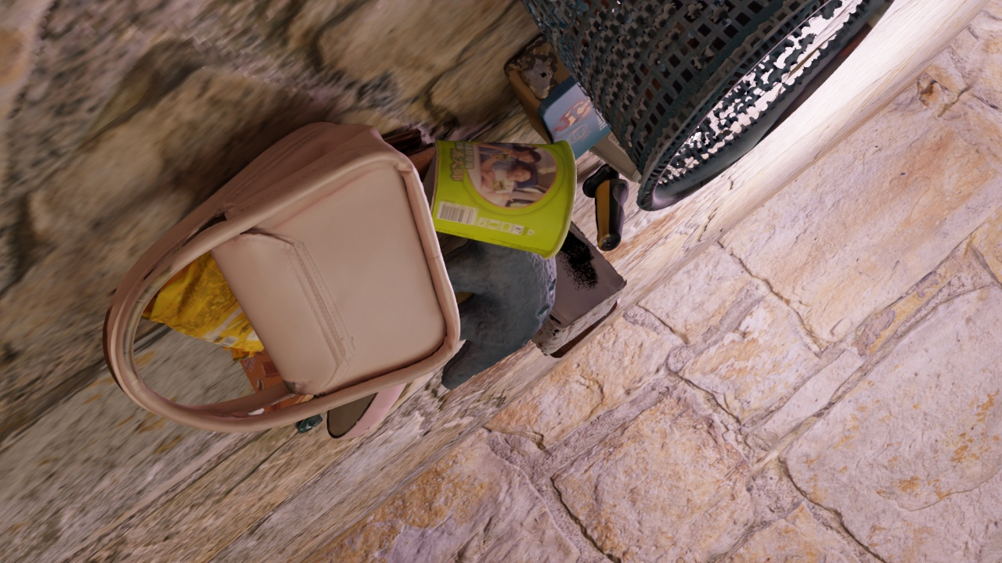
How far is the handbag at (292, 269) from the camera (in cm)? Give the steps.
Edge pixels: (103, 325), (459, 325)
Actual size across the line of sight: about 25.0 cm
Size in pixels = 459 - 103 = 356 px
Focal length: about 720 px
Distance from the camera = focal length * actual size / size in pixels = 720 * 25.0 / 356 = 50.6 cm
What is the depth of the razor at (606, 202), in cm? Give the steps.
Edge pixels: (599, 167), (619, 242)
Actual size across the line of sight: about 10.9 cm
Size in pixels = sqrt((619 - 599)^2 + (242 - 167)^2) = 78 px
Distance from the camera = focal length * actual size / size in pixels = 720 * 10.9 / 78 = 100.6 cm
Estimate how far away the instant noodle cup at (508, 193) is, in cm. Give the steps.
Edge pixels: (424, 186), (575, 186)
Actual size across the line of sight: about 13.8 cm
Size in pixels = 575 - 424 = 151 px
Distance from the camera = focal length * actual size / size in pixels = 720 * 13.8 / 151 = 65.8 cm
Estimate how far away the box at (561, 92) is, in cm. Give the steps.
Edge pixels: (517, 52), (587, 151)
Actual size across the line of sight: about 11.7 cm
Size in pixels = sqrt((587 - 517)^2 + (151 - 52)^2) = 121 px
Distance from the camera = focal length * actual size / size in pixels = 720 * 11.7 / 121 = 69.6 cm
